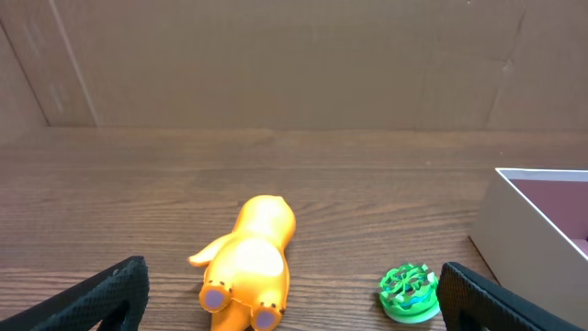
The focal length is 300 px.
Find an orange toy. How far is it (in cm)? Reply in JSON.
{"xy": [243, 293], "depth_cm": 21.7}
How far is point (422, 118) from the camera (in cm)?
60.0
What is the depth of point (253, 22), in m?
0.516
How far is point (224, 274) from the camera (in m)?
0.213
